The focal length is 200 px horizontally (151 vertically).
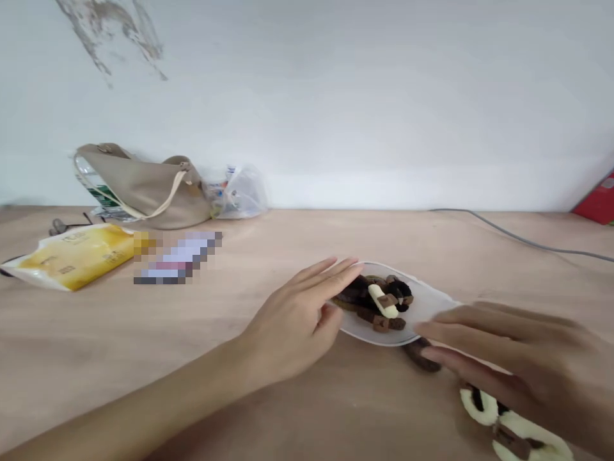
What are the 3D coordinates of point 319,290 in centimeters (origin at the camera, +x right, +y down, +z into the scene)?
(1.1, 6.5, 16.4)

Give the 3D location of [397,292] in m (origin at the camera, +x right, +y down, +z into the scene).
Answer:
(0.122, 0.111, 0.263)

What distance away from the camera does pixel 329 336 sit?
0.497ft

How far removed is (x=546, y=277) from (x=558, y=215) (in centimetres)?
39.3

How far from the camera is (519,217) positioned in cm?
50.8

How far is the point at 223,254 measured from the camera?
418mm

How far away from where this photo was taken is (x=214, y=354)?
154 millimetres

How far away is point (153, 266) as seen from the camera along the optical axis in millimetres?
395

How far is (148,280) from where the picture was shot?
15.22 inches

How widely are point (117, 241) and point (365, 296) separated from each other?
463 mm

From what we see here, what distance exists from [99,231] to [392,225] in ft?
1.956

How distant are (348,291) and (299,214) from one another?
353 mm

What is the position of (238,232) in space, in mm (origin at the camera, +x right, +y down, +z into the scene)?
(-157, 7, 480)

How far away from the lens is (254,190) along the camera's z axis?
51.9 centimetres

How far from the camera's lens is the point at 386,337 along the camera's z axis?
0.668 ft

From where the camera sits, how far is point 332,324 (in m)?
0.160
